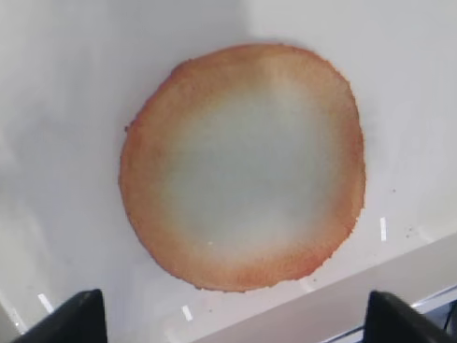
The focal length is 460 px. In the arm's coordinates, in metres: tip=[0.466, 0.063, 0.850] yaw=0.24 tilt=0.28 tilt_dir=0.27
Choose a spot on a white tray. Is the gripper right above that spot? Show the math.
White tray: at (41, 83)
Spot straight below the gripper: (192, 226)
Gap right in the image ≈ -0.046 m
Gap up in the image ≈ 0.052 m
Image right, in the arm's axes = (cos(yaw), sin(yaw)) = (cos(0.24), sin(0.24)) = (0.971, 0.238)
Image up, in the arm's axes = (-sin(yaw), cos(yaw)) = (-0.238, 0.971)
Move = gap right × image right + gap up × image up = -0.046 × (0.971, 0.238) + 0.052 × (-0.238, 0.971) = (-0.057, 0.040) m
Goal = tip + move = (0.466, 0.063) + (-0.057, 0.040) = (0.409, 0.103) m
Length of the move = √((-0.057)² + 0.040²) = 0.070 m
Lined up (within 0.02 m)? 0.070 ≥ 0.02, so no
